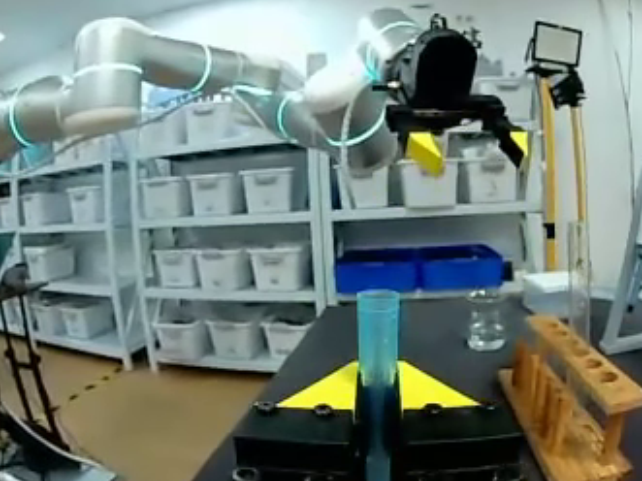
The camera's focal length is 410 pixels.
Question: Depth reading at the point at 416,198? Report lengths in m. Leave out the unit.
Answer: 1.96

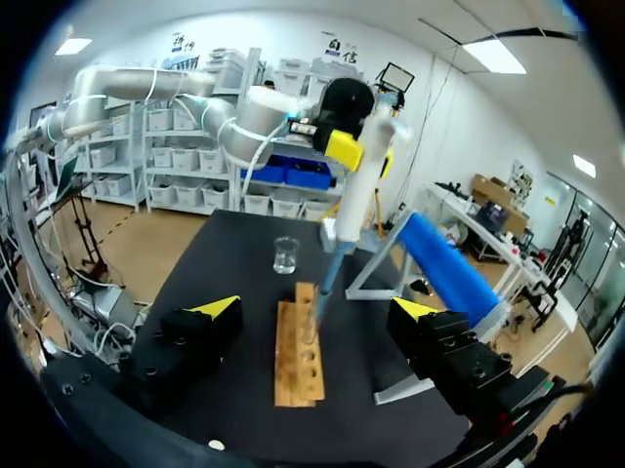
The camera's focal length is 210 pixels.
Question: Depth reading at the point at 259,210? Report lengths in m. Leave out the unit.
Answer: 2.06

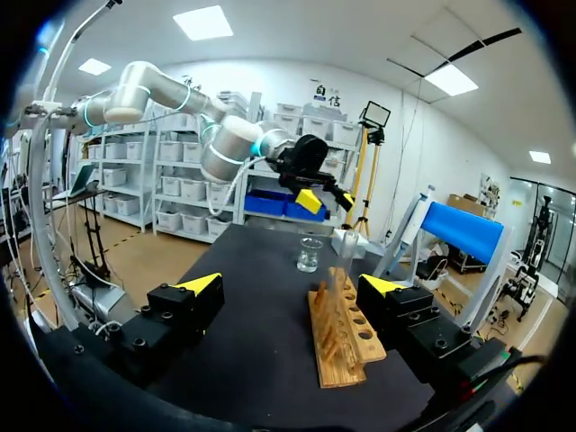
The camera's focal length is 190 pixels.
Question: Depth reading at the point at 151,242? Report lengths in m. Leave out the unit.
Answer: 1.83

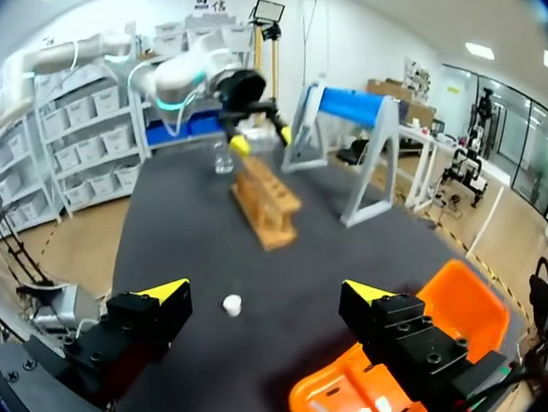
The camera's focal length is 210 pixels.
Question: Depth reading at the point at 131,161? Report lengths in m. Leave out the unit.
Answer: 1.95

